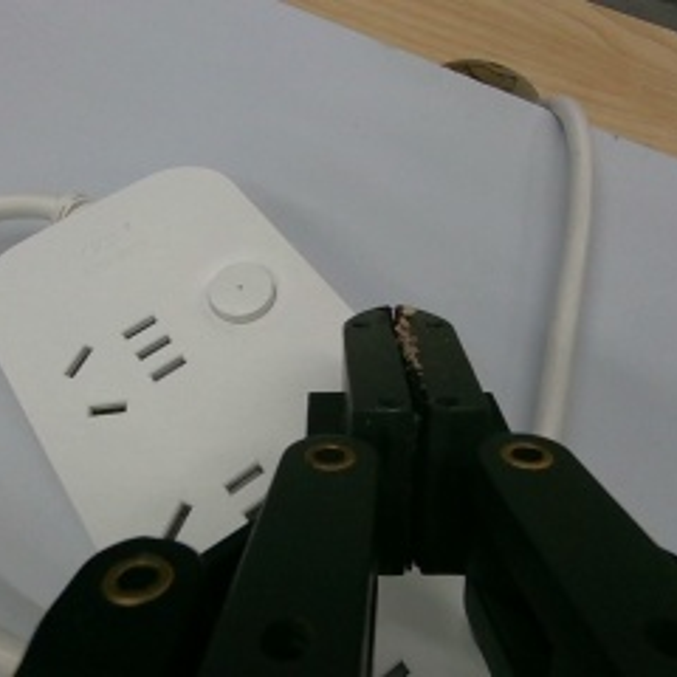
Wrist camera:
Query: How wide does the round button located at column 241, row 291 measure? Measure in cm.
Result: 1.4
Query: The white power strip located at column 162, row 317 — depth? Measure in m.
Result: 0.133
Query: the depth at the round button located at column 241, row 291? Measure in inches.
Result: 5.2
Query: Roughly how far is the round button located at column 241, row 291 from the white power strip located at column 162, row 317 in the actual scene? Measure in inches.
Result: 0.7
